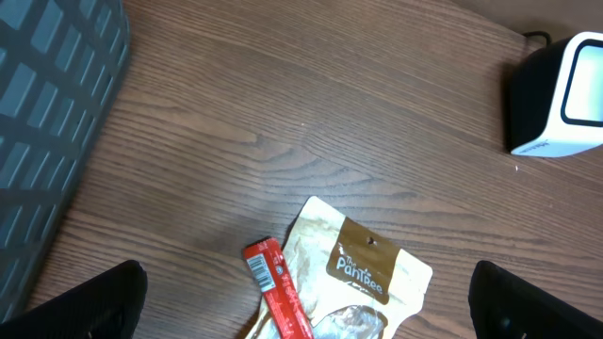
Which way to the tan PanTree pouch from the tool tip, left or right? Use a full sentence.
For alignment with the tan PanTree pouch, the direction of travel is right.

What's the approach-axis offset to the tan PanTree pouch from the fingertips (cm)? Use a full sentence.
Projected onto the approach axis, the distance from the fingertips to the tan PanTree pouch comes to 14.2 cm.

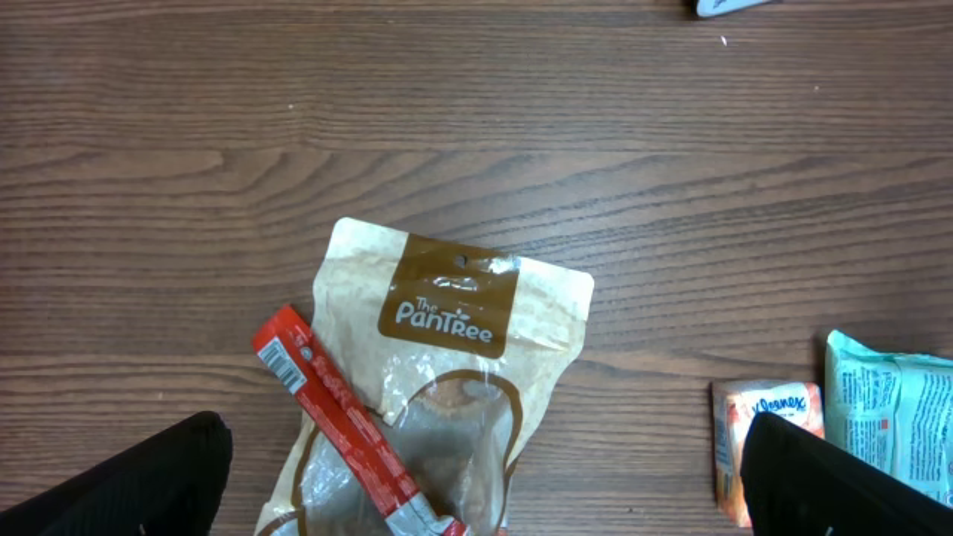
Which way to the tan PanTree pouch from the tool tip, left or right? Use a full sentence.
For alignment with the tan PanTree pouch, the direction of travel is left.

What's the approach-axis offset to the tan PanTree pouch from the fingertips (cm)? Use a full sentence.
Projected onto the approach axis, the distance from the fingertips to the tan PanTree pouch comes to 15.0 cm.

